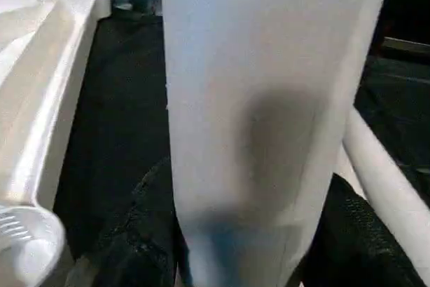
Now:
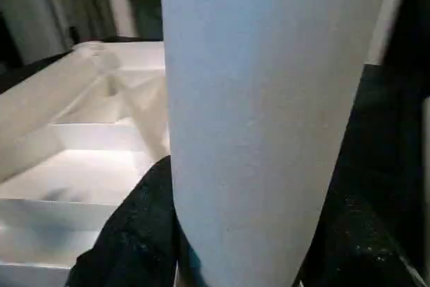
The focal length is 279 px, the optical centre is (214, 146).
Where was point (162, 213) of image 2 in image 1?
on the gripper
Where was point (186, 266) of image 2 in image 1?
on the gripper
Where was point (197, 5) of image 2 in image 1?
out of view
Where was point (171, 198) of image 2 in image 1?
on the gripper
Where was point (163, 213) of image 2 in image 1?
on the gripper
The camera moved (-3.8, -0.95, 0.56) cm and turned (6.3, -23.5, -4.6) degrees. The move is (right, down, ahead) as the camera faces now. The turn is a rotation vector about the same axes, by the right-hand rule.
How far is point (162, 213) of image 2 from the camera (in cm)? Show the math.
Match in image 1: it moves with the camera, so can't triangulate
Depth by eye ≈ 6.8 cm
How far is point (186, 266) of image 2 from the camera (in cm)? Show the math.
Match in image 1: it moves with the camera, so can't triangulate
Depth by eye ≈ 7.5 cm
